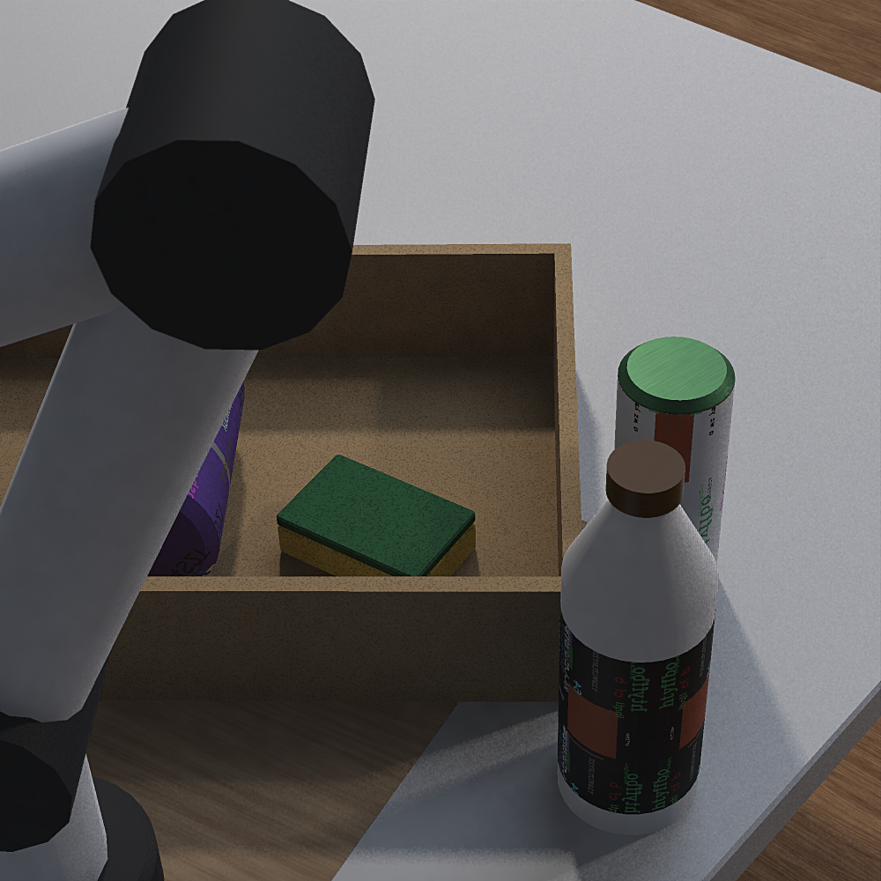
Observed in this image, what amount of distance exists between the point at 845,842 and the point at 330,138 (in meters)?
1.169

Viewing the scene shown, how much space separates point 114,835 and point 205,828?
55mm

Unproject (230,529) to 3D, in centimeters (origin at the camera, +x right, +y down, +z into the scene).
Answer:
(-10.8, 4.6, 96.5)

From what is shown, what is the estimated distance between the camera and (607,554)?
28.70 inches

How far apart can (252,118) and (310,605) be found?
37.4 centimetres

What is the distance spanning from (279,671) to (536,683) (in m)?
0.119

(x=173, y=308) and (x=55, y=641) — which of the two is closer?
(x=173, y=308)

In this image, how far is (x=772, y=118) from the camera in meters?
1.244

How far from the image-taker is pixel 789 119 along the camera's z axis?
4.077 ft

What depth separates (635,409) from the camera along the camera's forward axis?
841 mm

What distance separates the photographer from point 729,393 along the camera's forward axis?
83.9 centimetres

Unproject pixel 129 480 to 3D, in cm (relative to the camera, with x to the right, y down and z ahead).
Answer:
(-9.8, 1.3, 59.2)

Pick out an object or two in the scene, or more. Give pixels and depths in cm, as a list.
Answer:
- sponge (374, 525): 92.7 cm

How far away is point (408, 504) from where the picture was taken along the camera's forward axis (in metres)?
0.938

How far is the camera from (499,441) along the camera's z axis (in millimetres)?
1009

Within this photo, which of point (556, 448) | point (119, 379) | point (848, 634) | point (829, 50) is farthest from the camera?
point (829, 50)

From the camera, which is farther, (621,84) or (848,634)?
(621,84)

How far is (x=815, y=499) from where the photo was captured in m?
0.974
